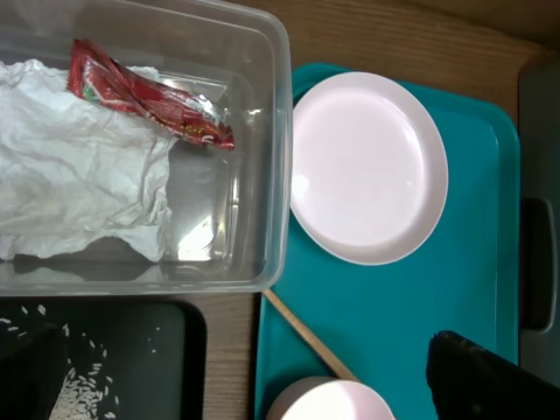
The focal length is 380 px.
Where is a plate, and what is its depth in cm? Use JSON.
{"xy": [370, 175], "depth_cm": 38.3}
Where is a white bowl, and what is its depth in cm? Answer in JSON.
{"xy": [321, 398], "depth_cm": 31.4}
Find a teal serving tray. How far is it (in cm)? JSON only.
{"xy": [376, 309], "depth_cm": 37.7}
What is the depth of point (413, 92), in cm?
40.4
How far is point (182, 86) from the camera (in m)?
0.330
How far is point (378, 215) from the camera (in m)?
0.382
